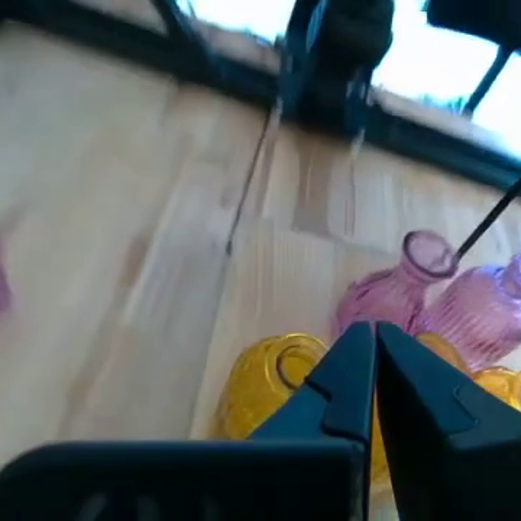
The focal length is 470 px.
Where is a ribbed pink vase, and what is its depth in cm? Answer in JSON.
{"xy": [385, 297], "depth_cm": 31.0}
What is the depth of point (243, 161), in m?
0.523
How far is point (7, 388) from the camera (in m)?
0.300
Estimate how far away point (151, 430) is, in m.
0.315
